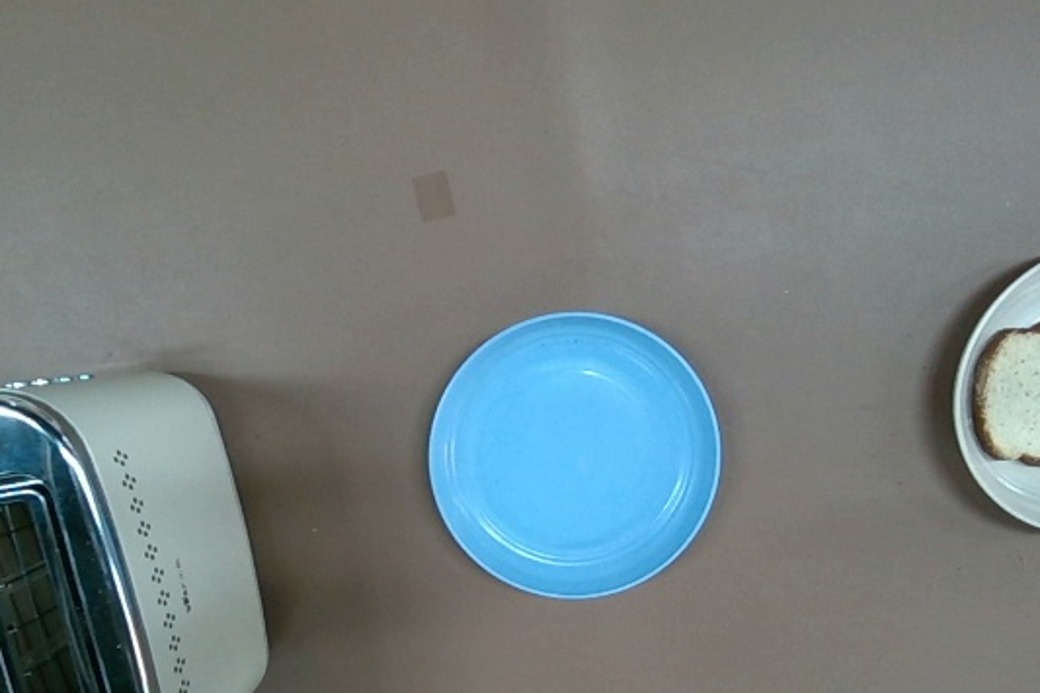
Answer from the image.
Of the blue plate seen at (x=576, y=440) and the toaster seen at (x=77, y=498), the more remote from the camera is the blue plate.
